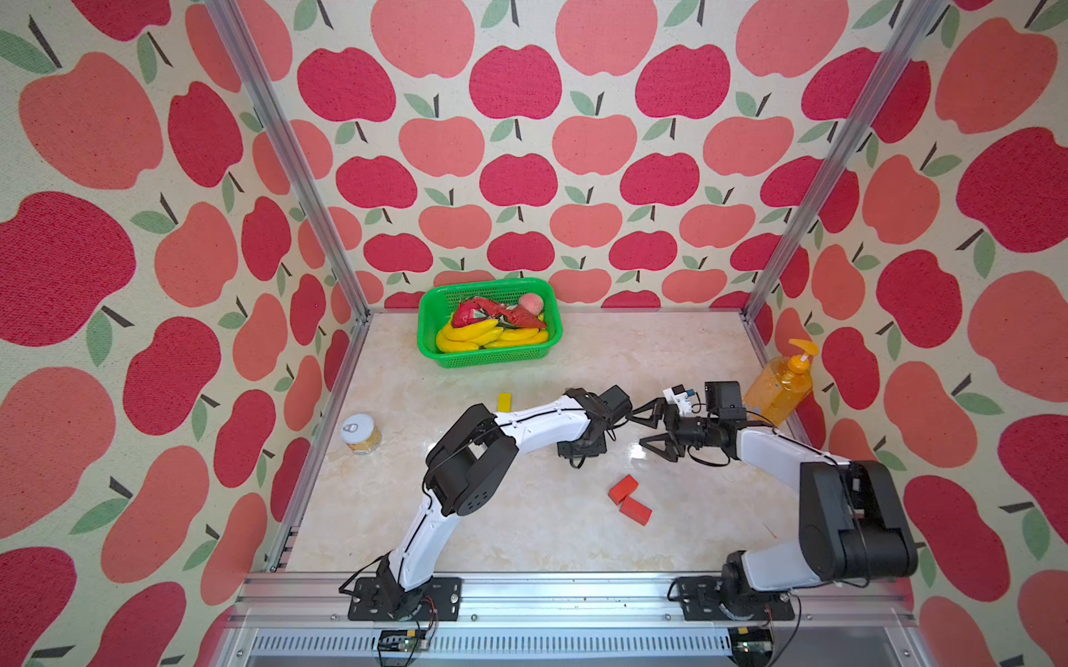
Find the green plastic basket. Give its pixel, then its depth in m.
(439, 300), 1.153 m
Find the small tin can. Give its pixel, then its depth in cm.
(359, 431), 91.8 cm
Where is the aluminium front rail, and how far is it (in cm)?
(850, 628), 77.7 cm
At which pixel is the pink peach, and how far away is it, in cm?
(533, 302), 115.6 cm
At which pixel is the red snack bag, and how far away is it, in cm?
(479, 310), 109.9 cm
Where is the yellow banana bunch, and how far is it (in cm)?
(477, 336), 106.4 cm
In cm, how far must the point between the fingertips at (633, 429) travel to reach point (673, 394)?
11.6
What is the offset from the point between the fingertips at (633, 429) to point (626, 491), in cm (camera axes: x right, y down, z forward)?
-1.8, 12.9, -1.1
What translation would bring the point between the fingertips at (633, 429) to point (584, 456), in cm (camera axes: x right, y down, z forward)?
-11.5, 3.9, -7.1
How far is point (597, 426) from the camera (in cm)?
69.1
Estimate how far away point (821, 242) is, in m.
0.970
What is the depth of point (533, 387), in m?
1.072
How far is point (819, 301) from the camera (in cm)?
97.5
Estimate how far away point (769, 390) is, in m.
0.881
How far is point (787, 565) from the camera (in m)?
0.555
